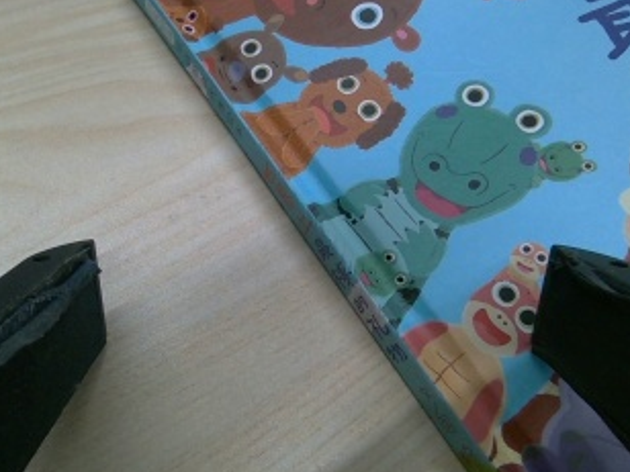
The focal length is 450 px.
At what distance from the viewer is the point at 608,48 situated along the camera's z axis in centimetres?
12.3

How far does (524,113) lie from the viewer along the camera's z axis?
112mm

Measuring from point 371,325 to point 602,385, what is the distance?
0.05m

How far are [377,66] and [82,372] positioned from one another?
0.331 ft

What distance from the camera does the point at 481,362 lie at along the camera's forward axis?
0.306ft

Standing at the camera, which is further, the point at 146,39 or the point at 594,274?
the point at 146,39

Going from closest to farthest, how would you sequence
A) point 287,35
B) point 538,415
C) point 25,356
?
point 25,356
point 538,415
point 287,35

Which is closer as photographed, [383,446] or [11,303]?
[11,303]

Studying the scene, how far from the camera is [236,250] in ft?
0.37

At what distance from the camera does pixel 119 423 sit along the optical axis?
87mm

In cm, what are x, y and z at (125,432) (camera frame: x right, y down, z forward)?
(-3.8, 4.0, 8.6)

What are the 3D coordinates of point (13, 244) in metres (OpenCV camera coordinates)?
(-0.071, 0.002, 0.098)

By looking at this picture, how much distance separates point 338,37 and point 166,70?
56 millimetres

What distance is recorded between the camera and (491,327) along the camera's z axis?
96 mm

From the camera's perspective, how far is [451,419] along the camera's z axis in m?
0.09

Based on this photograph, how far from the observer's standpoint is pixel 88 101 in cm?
12.5

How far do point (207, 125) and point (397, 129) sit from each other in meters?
0.06

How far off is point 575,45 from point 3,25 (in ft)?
0.55

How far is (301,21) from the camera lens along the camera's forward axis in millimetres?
137

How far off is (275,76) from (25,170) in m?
0.07

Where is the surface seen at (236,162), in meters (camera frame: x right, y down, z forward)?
(-0.023, -0.021, 0.128)

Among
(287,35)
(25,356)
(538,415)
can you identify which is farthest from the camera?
(287,35)
